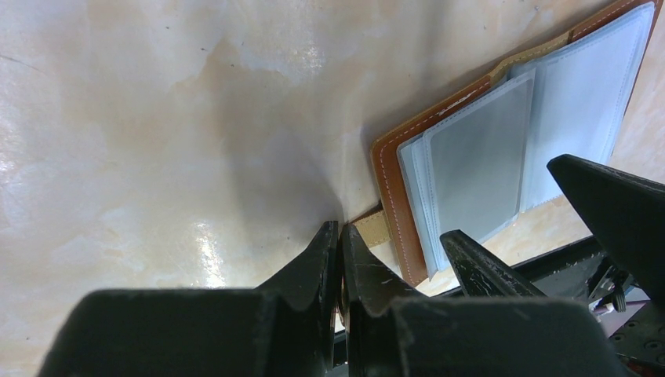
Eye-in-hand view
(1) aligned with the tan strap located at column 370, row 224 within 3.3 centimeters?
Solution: yep
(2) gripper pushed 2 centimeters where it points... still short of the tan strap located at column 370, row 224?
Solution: nope
